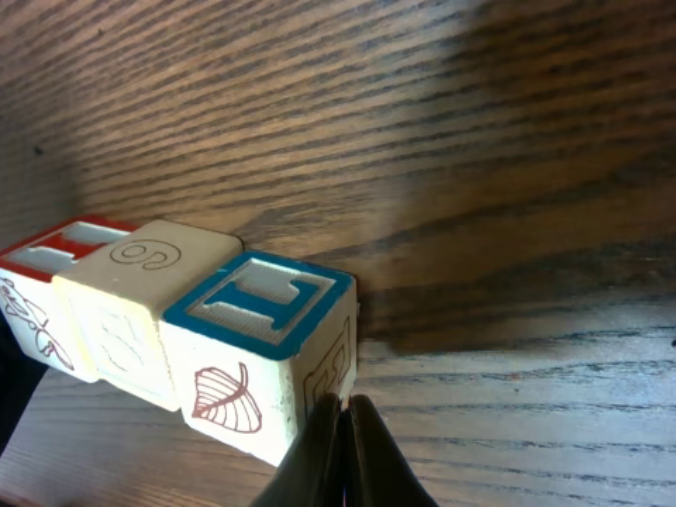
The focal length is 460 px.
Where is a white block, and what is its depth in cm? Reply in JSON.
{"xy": [19, 268], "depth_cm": 10.7}
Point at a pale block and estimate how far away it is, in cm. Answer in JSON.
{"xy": [257, 330], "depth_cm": 8.3}
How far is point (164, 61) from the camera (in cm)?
9.6
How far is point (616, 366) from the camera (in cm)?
8.3
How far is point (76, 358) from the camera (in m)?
0.11
